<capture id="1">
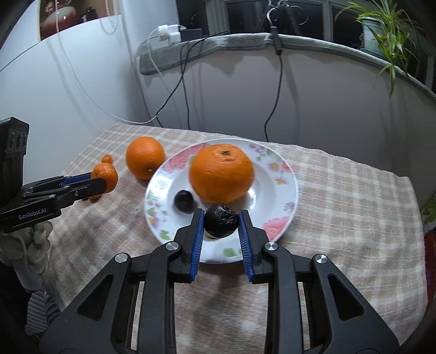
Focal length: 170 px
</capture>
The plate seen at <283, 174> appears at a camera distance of 19.2 centimetres.
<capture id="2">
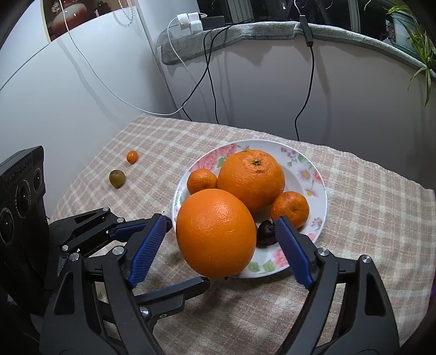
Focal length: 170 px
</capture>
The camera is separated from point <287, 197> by 14.7 centimetres.
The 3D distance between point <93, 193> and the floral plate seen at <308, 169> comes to 40.4 centimetres.
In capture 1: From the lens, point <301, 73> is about 29.7 centimetres away.
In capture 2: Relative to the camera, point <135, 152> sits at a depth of 32.7 centimetres.
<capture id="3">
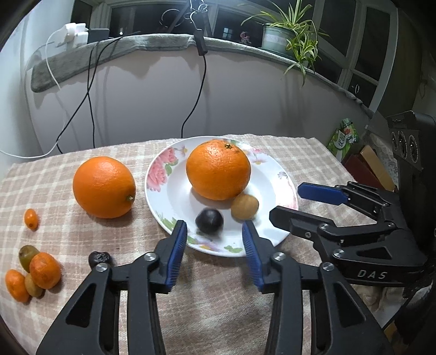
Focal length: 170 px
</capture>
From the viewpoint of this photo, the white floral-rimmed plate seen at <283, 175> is 21.4 centimetres away.
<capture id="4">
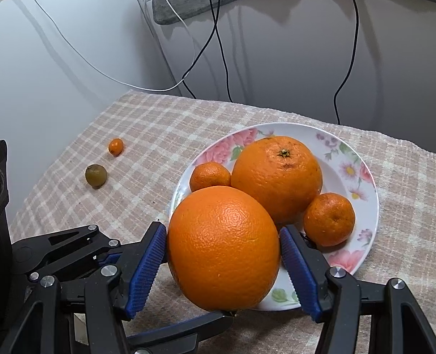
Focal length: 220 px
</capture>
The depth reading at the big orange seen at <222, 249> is 9.7 centimetres.
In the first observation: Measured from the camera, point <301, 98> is 33.8 centimetres away.
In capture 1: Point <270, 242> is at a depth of 8.0 centimetres.
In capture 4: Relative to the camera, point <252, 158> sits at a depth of 16.7 centimetres.
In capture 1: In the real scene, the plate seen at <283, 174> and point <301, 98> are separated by 25.8 centimetres, point to point.
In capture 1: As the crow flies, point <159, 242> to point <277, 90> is 39.2 centimetres.
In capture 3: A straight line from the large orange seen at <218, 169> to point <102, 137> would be 39.1 centimetres long.
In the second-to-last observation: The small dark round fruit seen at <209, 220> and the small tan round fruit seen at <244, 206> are 4.4 centimetres apart.
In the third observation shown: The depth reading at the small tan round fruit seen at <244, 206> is 16.9 centimetres.
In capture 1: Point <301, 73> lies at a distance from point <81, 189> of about 43.5 centimetres.
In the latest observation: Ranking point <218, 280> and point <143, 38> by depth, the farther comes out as point <143, 38>.
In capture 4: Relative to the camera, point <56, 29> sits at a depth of 29.9 centimetres.
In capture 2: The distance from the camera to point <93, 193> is 29.2 centimetres.
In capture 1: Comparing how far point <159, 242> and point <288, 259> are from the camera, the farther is point <159, 242>.
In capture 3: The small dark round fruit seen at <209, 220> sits 14.4 centimetres from the camera.
